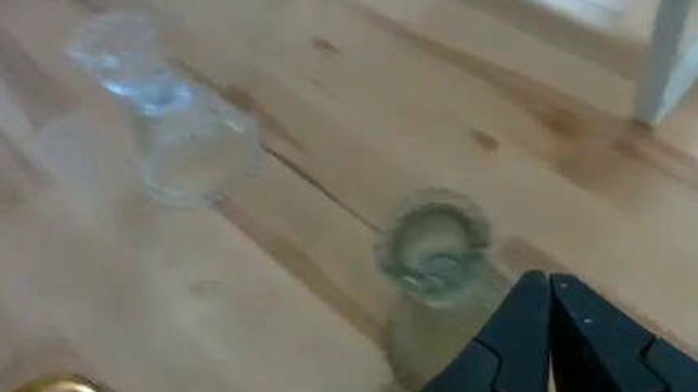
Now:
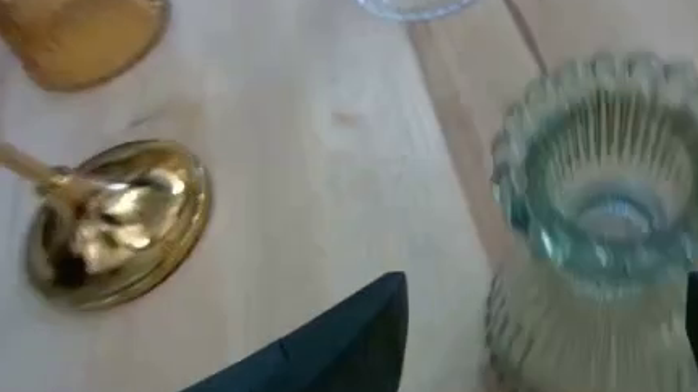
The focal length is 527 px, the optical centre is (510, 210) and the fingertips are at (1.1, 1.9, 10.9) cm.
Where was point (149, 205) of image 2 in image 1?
out of view
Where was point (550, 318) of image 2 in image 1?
[415, 331]
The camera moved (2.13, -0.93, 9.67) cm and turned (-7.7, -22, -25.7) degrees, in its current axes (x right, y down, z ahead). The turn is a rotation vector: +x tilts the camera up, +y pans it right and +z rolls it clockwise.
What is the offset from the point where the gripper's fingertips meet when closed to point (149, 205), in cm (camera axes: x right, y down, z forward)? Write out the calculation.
Same point in image 1: out of view, so can't triangulate
Depth by eye ≈ 18.2 cm
Right of the camera = (x − centre x) × depth / focal length = (149 − 510) × 18.2 / 527 = -12.5 cm
Down from the camera = (y − centre y) × depth / focal length = (205 − 210) × 18.2 / 527 = -0.2 cm
From the fingertips = (right, down, depth) − fingertips = (-12.5, -0.2, 18.2) − (1.1, 1.9, 10.9) = (-13.6, -2.1, 7.3) cm
Between the fingers? no
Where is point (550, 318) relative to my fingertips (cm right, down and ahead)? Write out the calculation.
Same point in image 1: (415, 331)
Lens distortion: small
Corrected for the turn = (415, 331) rotated by (7.7, 22, 25.7) degrees = (587, 252)
Shift in y = 252 − 318 = -66 px
Pixels from centre = 252 − 210 = 42 px
Depth = (focal length × move down − pixels from centre × move ahead) / shift = (527 × (-0.93) − 42 × 9.67) / (-66) = (-490.11 − 406.14) / (-66) = -896.25 / (-66) = 13.6 cm
Right of the camera = (x − centre x) × depth / focal length = (550 − 510) × 13.6 / 527 = 1.0 cm
Down from the camera = (y − centre y) × depth / focal length = (318 − 210) × 13.6 / 527 = 2.8 cm
From the fingertips = (right, down, depth) − fingertips = (1.0, 2.8, 13.6) − (1.1, 1.9, 10.9) = (-0.1, 0.9, 2.7) cm
Between the fingers? no
